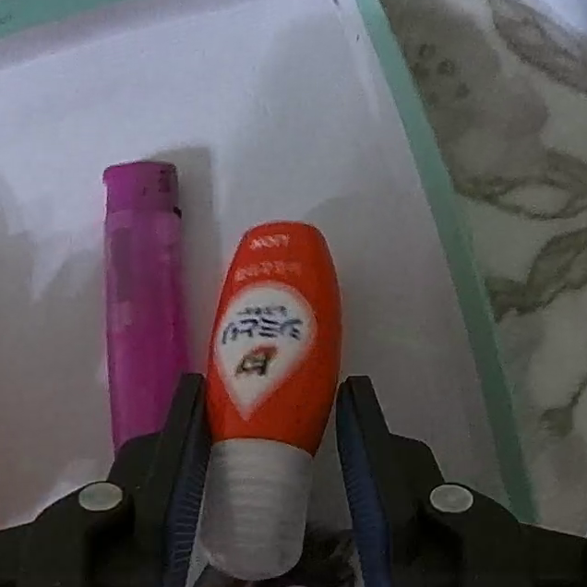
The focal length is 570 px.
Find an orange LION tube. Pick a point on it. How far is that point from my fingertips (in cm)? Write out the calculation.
Where the fingertips would meet: pixel (272, 398), depth ≈ 12.9 cm
Orange LION tube: pixel (275, 339), depth ≈ 10.7 cm
Forward = object depth - fingertip depth = 10.7 - 12.9 = -2.2 cm
Right of the fingertips ≈ 0.0 cm
Down from the fingertips ≈ -1.8 cm
Total distance = √(forward² + right² + down²) = √((-2.2)² + 0.0² + (-1.8)²) = 2.8 cm
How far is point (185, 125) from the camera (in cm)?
15.7
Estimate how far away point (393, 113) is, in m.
0.140
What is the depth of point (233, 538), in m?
0.095
